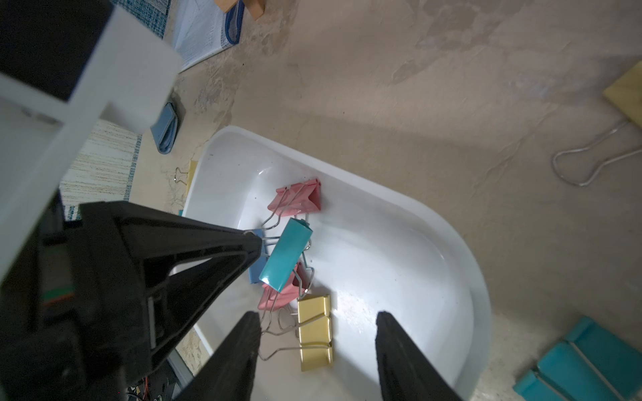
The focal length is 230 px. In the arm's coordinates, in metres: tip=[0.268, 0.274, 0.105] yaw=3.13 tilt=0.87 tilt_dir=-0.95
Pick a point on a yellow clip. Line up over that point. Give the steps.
Yellow clip: at (315, 330)
Going straight down, the gripper lands at: (387, 292)
Error right in the picture ≈ -0.060 m
Error up in the picture ≈ -0.033 m
Picture right, in the arm's axes = (cos(yaw), sin(yaw)) = (cos(3.13), sin(3.13)) = (-1.000, 0.012)
Picture up, in the arm's axes = (-sin(yaw), cos(yaw)) = (-0.012, -1.000)
Move = error right × picture right + error up × picture up = -0.060 × (-1.000, 0.012) + (-0.033) × (-0.012, -1.000) = (0.060, 0.032) m
Target = tip + move = (0.268, 0.274) + (0.060, 0.032) = (0.328, 0.306) m
Distance to move = √(0.060² + 0.032²) = 0.068 m
Already lined up (within 0.02 m)? 0.068 ≥ 0.02, so no
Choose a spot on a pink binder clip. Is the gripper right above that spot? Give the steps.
Pink binder clip: at (299, 201)
Going straight down, the gripper lands at: (387, 292)
Error right in the picture ≈ -0.069 m
Error up in the picture ≈ 0.069 m
Picture right, in the arm's axes = (cos(yaw), sin(yaw)) = (cos(3.13), sin(3.13)) = (-1.000, 0.012)
Picture up, in the arm's axes = (-sin(yaw), cos(yaw)) = (-0.012, -1.000)
Move = error right × picture right + error up × picture up = -0.069 × (-1.000, 0.012) + 0.069 × (-0.012, -1.000) = (0.068, -0.070) m
Target = tip + move = (0.268, 0.274) + (0.068, -0.070) = (0.336, 0.204) m
Distance to move = √(0.068² + (-0.070)²) = 0.098 m
Lined up (within 0.02 m)? 0.098 ≥ 0.02, so no
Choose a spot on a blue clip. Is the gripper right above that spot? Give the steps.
Blue clip: at (297, 233)
Going straight down, the gripper lands at: (387, 292)
Error right in the picture ≈ -0.056 m
Error up in the picture ≈ 0.041 m
Picture right, in the arm's axes = (cos(yaw), sin(yaw)) = (cos(3.13), sin(3.13)) = (-1.000, 0.012)
Picture up, in the arm's axes = (-sin(yaw), cos(yaw)) = (-0.012, -1.000)
Move = error right × picture right + error up × picture up = -0.056 × (-1.000, 0.012) + 0.041 × (-0.012, -1.000) = (0.056, -0.042) m
Target = tip + move = (0.268, 0.274) + (0.056, -0.042) = (0.324, 0.232) m
Distance to move = √(0.056² + (-0.042)²) = 0.070 m
Lined up (within 0.02 m)? 0.070 ≥ 0.02, so no
